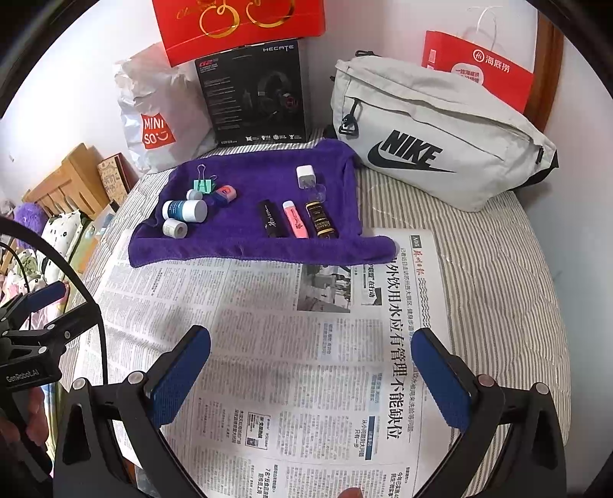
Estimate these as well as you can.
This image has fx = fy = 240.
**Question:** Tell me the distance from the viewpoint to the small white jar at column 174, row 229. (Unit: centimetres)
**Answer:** It's about 30.8 centimetres away.

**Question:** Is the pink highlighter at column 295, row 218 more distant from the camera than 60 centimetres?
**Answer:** No.

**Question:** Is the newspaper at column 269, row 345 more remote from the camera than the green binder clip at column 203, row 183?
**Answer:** No.

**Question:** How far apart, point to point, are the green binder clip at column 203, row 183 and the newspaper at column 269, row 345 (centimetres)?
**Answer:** approx 30.9 centimetres

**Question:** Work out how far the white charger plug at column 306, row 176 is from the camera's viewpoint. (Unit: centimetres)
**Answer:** Close to 35.2 centimetres.

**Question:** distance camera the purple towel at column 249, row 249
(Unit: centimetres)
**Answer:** That's 28.4 centimetres.

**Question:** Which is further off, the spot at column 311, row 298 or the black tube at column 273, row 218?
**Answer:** It's the black tube at column 273, row 218.

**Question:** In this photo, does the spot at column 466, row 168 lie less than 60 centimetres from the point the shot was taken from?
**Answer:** Yes.

